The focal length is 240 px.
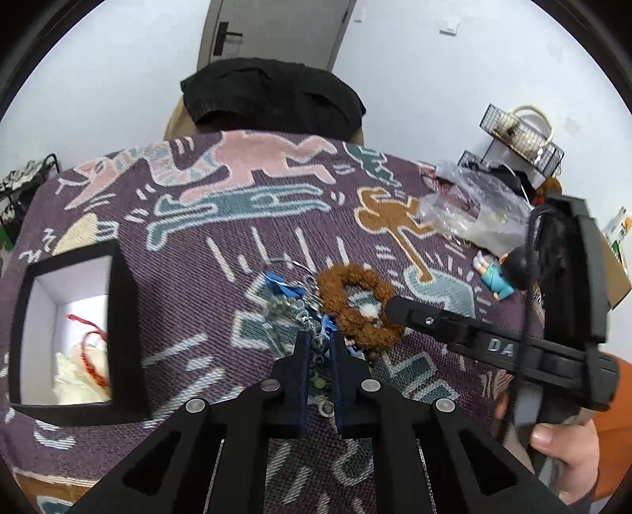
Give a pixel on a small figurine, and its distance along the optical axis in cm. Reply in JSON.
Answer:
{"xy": [499, 272], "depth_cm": 28.5}

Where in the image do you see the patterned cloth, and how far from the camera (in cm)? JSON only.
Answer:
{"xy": [253, 245], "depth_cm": 23.7}

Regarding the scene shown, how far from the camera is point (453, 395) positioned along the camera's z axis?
18.0cm

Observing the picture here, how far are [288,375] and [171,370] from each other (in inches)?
4.48

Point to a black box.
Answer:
(72, 336)

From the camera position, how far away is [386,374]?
183 mm

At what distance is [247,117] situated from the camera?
45.6cm

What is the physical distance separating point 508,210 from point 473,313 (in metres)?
0.25

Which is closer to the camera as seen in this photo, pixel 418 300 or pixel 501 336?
pixel 501 336

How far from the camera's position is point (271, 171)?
1.113 ft

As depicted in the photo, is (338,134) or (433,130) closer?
(338,134)

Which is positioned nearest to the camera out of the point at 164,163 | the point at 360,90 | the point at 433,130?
the point at 164,163

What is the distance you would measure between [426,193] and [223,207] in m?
0.39

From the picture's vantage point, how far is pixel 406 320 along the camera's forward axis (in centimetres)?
15.3

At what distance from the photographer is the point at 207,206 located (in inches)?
10.06

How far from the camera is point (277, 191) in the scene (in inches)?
12.03

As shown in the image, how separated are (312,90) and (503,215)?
20.21 inches

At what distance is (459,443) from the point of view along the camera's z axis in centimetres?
4.5

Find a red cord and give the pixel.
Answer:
(93, 352)

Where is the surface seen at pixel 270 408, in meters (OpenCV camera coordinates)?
(-0.015, 0.043, 0.069)

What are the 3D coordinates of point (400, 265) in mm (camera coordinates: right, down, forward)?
(97, -12, 274)
